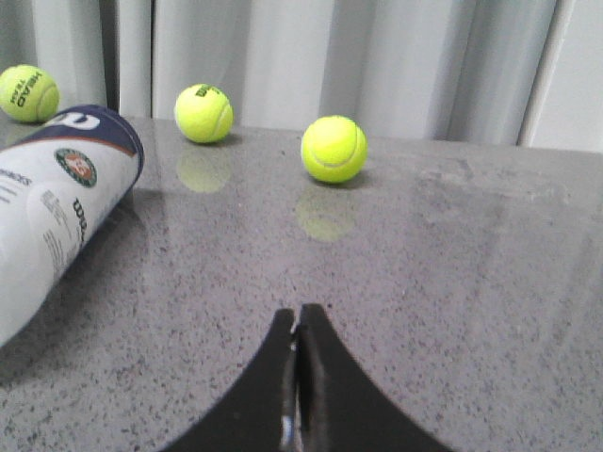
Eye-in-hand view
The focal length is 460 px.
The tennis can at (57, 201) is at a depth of 0.249 meters.
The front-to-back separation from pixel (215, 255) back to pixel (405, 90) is 0.331 meters.
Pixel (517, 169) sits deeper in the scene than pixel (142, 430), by 0.397 meters.
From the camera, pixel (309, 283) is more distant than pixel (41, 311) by 0.047 meters.
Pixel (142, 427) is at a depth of 0.193 meters.
